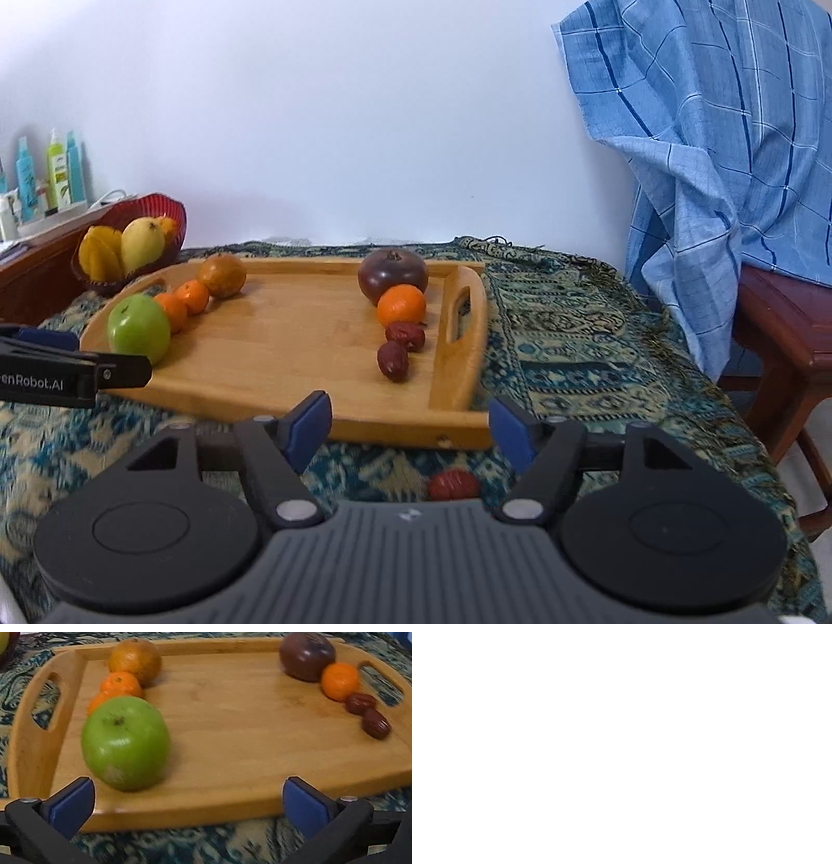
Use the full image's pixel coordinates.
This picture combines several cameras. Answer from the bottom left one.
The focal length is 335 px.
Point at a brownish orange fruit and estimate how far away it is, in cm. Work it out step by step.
Location: (136, 660)
Opposite edges: (112, 649), (160, 671)
Size in the image = √((160 - 112)² + (671 - 649)²) = 53 px
Physical size ≈ 5.1 cm
Distance from the camera = focal length · physical size / size in the image = 335 · 5.1 / 53 = 32.2 cm
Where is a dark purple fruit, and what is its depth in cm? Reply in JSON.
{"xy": [307, 656], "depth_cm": 33.1}
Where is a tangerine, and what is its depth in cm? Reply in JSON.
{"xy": [340, 682], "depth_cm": 30.3}
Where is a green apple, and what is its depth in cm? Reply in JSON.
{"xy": [125, 743], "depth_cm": 19.1}
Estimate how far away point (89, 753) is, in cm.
19.5
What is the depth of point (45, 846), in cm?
6.9
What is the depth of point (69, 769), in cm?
23.1
